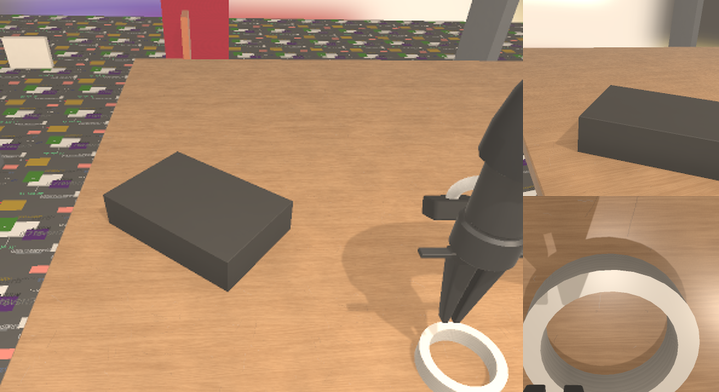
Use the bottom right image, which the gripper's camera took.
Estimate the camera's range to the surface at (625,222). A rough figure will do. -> In this image, the depth of the surface at (625,222) is roughly 0.15 m.
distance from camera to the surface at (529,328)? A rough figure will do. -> The distance from the camera to the surface at (529,328) is 0.15 m.
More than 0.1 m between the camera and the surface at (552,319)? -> yes
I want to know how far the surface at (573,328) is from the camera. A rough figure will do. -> Along the camera's viewing axis, the surface at (573,328) is 0.18 m out.
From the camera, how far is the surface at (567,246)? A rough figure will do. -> The camera is separated from the surface at (567,246) by 0.15 m.
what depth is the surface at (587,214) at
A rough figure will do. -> The distance between the lens and the surface at (587,214) is 0.15 m.
